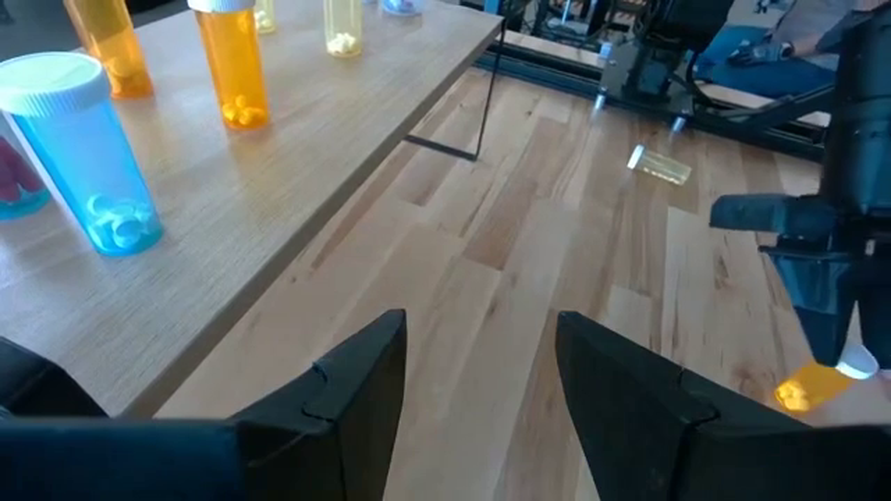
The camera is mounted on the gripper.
Estimate the straight-line distance from the gripper tips to the white cap near (53, 82). Use millimeters. Format: JSON
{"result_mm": 137}

Q: fingertip offset to the yellow bottle near (109, 27) in gripper frame (millimeters)? Format: JSON Positive means left and up and forward.
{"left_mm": 174, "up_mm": 85, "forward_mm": 142}

